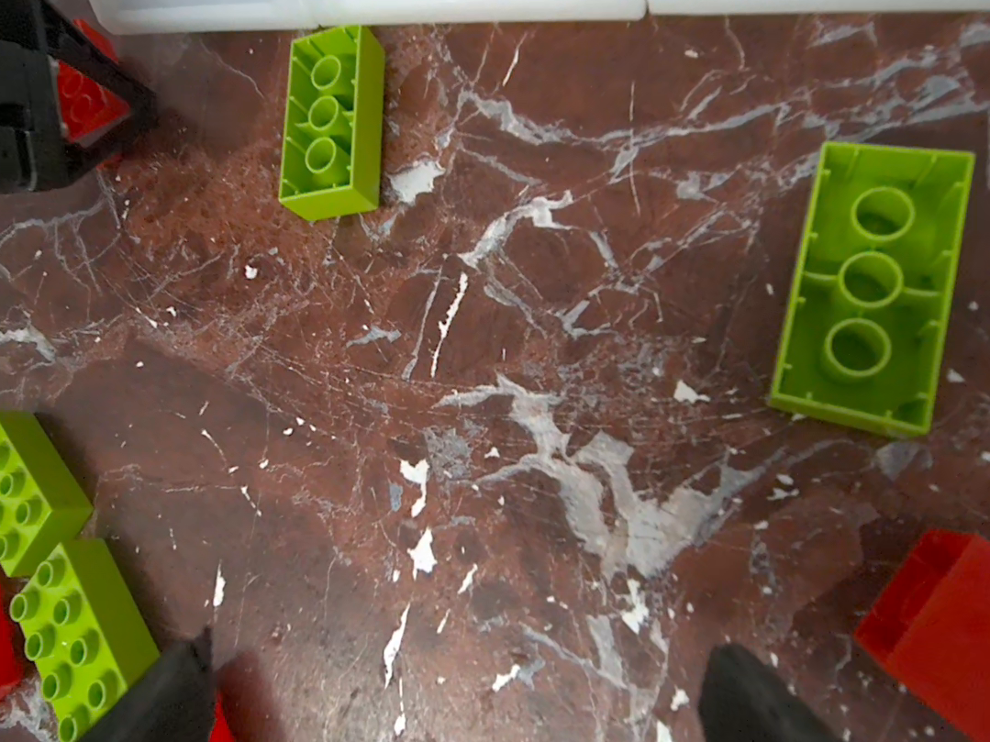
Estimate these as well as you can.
Query: distance from fingertips to the containers seen at (x=462, y=2)? In mm, please. Roughly is fine. Say it as you would aloud.
Result: One hundred eighty-two millimetres
